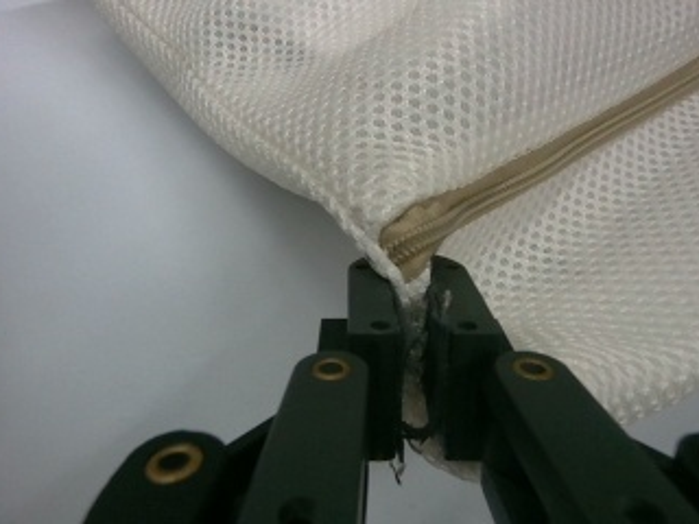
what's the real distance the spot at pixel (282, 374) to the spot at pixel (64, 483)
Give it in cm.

6.0

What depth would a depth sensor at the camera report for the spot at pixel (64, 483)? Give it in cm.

11.9

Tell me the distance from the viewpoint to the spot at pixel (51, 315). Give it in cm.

14.6

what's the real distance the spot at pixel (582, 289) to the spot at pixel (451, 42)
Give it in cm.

7.6

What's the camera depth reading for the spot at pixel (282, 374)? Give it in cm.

14.1

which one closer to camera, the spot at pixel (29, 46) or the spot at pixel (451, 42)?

spot at pixel (451, 42)

